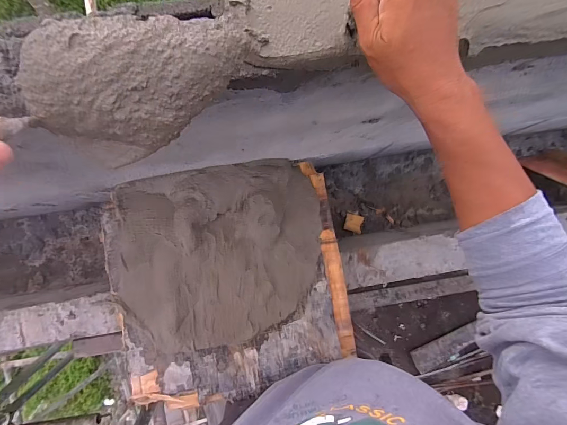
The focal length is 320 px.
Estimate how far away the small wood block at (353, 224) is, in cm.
103.2
